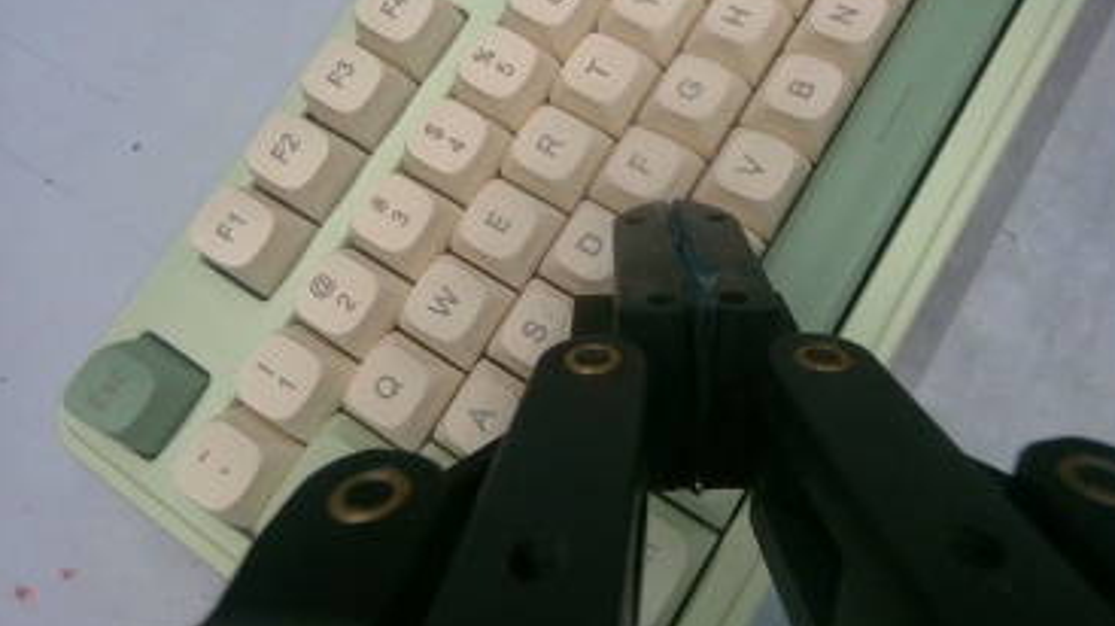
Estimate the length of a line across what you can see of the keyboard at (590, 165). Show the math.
Physical span: about 21.2 cm
Edges: (116, 320), (1080, 5)
Span in the image = sqrt((1080 - 116)^2 + (320 - 5)^2) = 1014 px
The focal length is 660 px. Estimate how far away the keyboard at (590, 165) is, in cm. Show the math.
Distance = focal length * physical span / span in the image = 660 * 21.2 / 1014 = 13.8 cm
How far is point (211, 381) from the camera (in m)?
0.133
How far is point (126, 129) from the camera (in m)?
0.193
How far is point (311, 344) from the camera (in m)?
0.126
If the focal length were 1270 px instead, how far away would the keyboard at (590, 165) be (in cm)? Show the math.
Distance = focal length * physical span / span in the image = 1270 * 21.2 / 1014 = 26.6 cm
